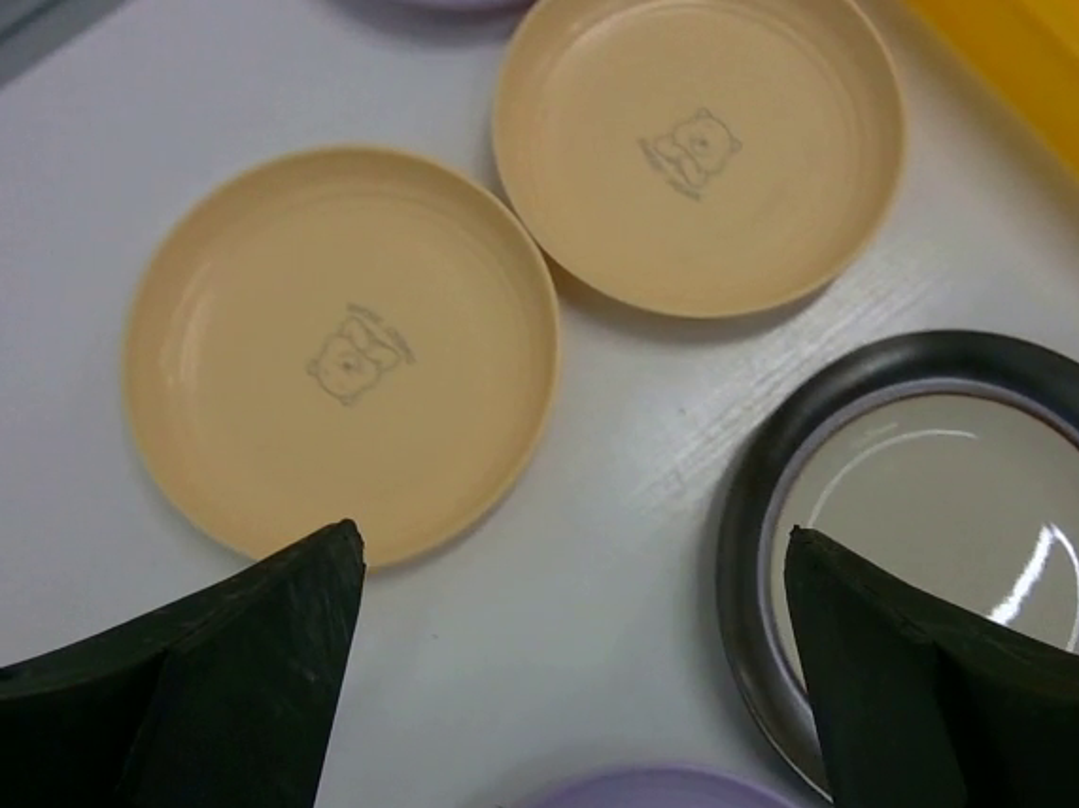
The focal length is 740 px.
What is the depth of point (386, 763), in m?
0.328
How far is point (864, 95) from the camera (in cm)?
37.2
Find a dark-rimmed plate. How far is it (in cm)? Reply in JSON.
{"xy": [964, 531], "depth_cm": 34.4}
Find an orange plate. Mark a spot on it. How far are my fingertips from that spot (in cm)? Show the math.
Where the fingertips would meet: pixel (578, 546), depth ≈ 14.9 cm
Orange plate: pixel (339, 352), depth ≈ 35.4 cm
Forward = object depth − fingertip depth = 35.4 − 14.9 = 20.5 cm
Right of the fingertips ≈ -12.4 cm
Down from the fingertips ≈ -6.7 cm
Straight-line distance = √(forward² + right² + down²) = √(20.5² + (-12.4)² + (-6.7)²) = 24.9 cm
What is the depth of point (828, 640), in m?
0.119
